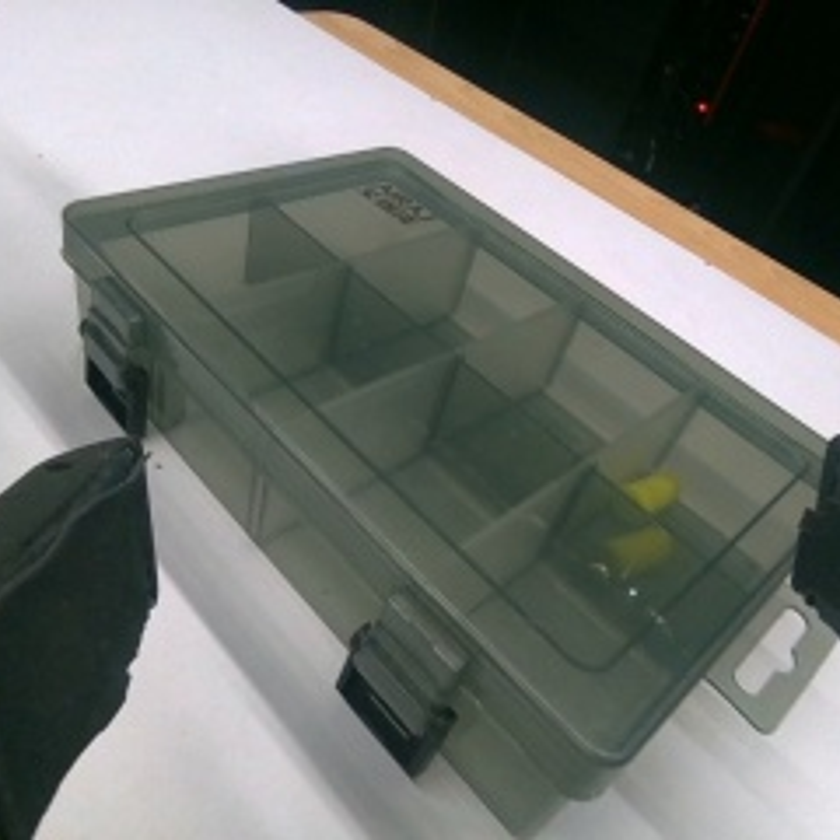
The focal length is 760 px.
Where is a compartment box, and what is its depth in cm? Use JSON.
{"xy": [509, 481], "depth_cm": 23.2}
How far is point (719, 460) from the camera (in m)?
0.23
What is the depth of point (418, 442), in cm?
23.0
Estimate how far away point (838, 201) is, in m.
1.73
